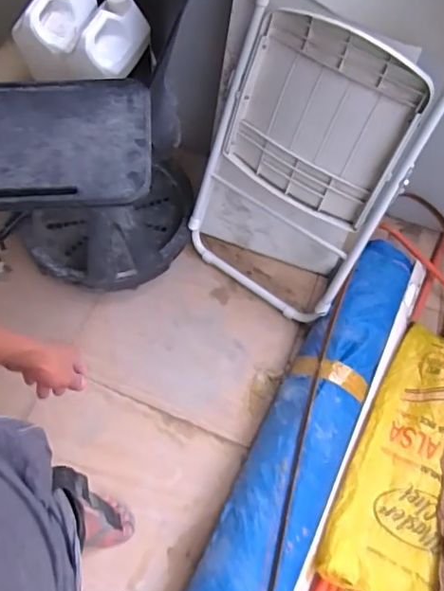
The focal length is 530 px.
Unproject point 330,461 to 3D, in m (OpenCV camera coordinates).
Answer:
(0.246, 0.371, 1.265)

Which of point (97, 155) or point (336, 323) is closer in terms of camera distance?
point (97, 155)

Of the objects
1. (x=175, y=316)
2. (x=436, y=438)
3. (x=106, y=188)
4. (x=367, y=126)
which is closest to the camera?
(x=106, y=188)

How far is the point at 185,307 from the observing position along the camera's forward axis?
150.4 centimetres

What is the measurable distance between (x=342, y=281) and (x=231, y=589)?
73.0 centimetres

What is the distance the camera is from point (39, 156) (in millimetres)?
876

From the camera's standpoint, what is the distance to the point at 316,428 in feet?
4.13

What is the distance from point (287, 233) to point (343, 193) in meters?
0.29

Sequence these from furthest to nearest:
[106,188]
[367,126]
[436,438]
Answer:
1. [436,438]
2. [367,126]
3. [106,188]

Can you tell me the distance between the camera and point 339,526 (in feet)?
4.04

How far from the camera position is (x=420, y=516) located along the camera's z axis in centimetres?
125.8

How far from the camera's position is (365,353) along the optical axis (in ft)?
4.42

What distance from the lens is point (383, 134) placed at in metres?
1.12

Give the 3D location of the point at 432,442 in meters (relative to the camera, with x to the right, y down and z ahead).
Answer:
(0.494, 0.338, 1.305)

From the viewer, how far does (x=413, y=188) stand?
1.64m

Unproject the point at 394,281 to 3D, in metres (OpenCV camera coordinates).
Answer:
(0.457, -0.047, 1.436)

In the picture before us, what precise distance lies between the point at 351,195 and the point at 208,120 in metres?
0.61

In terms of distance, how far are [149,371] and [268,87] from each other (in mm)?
781

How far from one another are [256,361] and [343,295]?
0.948 feet

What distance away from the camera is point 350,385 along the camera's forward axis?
1.32m

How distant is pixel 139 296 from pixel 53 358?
2.880ft

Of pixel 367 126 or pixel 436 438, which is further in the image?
pixel 436 438
